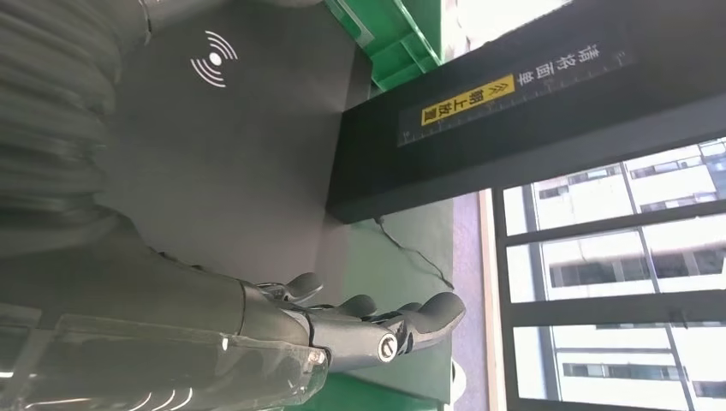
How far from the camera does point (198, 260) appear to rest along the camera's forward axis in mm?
279

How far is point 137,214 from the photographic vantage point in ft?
0.82

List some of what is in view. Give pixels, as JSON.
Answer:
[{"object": "yellow label", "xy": [467, 100]}]
